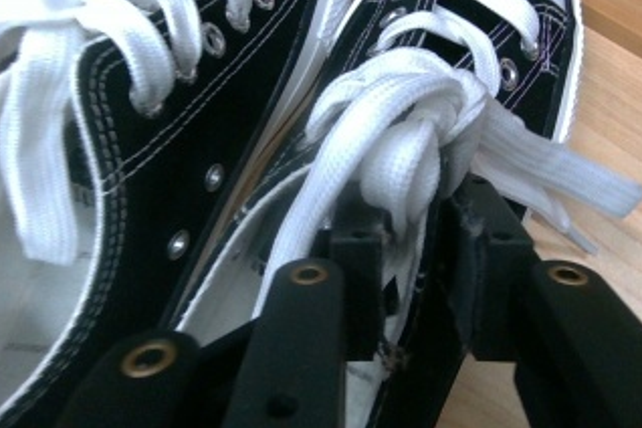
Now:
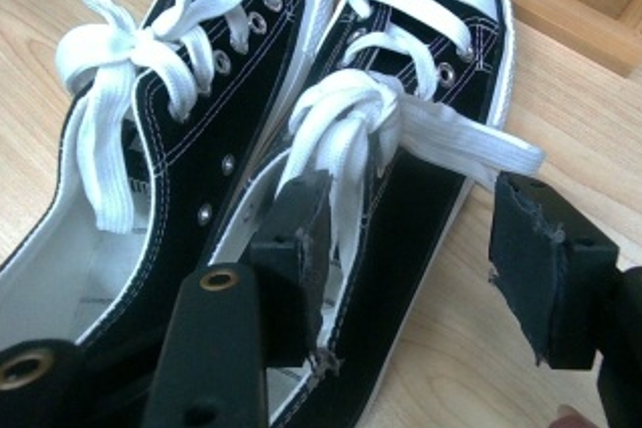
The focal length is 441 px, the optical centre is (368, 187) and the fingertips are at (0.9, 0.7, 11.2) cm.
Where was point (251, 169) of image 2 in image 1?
[244, 189]
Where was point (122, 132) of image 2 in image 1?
[63, 126]
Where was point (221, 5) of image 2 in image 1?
out of view
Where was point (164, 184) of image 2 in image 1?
[117, 205]
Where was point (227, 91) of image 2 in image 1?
[218, 79]
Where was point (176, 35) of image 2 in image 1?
out of view
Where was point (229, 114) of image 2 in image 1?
[219, 109]
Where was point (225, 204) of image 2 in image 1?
[206, 232]
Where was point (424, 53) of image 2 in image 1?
[484, 43]
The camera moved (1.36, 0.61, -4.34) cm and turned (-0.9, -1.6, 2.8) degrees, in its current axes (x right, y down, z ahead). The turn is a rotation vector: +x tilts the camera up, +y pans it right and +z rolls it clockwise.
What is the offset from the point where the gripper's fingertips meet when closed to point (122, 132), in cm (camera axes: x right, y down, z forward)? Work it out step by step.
Same point in image 1: (63, 126)
Lens distortion: small
Without the rotation = (63, 126) rotated by (0.9, 1.6, -2.8) degrees = (78, 135)
Disparity in x = 78 - 122 = -44 px
Pixels from centre = 78 - 368 = -290 px
Depth = (focal length * move right - pixels from centre * move ahead) / disparity = (441 * 1.36 - (-290) * (-4.34)) / (-44) = (599.76 - 1258.6) / (-44) = -658.84 / (-44) = 15.0 cm
Right of the camera = (x - centre x) * depth / focal length = (122 - 368) * 15.0 / 441 = -8.4 cm
Down from the camera = (y - centre y) * depth / focal length = (132 - 187) * 15.0 / 441 = -1.9 cm
Offset = (right, down, depth) - fingertips = (-8.4, -1.9, 15.0) - (0.9, 0.7, 11.2) = (-9.3, -2.6, 3.8) cm
Would closing now pinch that exact spot? no
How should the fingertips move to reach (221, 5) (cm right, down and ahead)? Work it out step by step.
Same point in image 1: out of view, so can't triangulate
Depth ~ 16.4 cm
Right of the camera = (x - centre x) * depth / focal length = (221 - 368) * 16.4 / 441 = -5.5 cm
Down from the camera = (y - centre y) * depth / focal length = (5 - 187) * 16.4 / 441 = -6.8 cm
Offset = (right, down, depth) - fingertips = (-5.5, -6.8, 16.4) - (0.9, 0.7, 11.2) = (-6.4, -7.5, 5.2) cm
Would closing now pinch that exact spot? no
